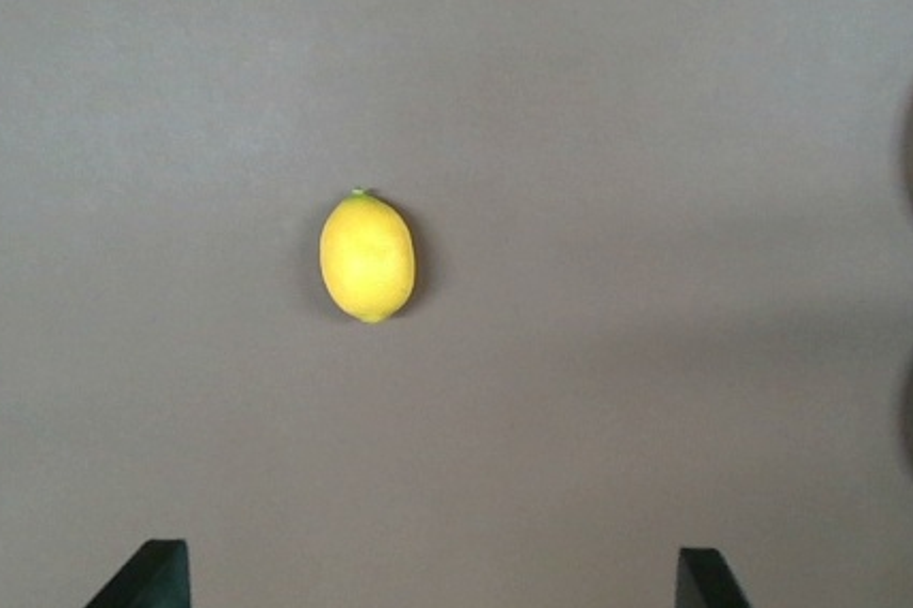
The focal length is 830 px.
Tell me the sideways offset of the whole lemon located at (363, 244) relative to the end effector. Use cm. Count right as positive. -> -6.9
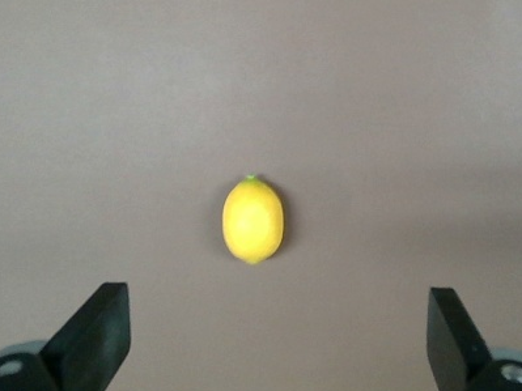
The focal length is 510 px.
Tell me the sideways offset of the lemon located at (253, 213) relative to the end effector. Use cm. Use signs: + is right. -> -4.7
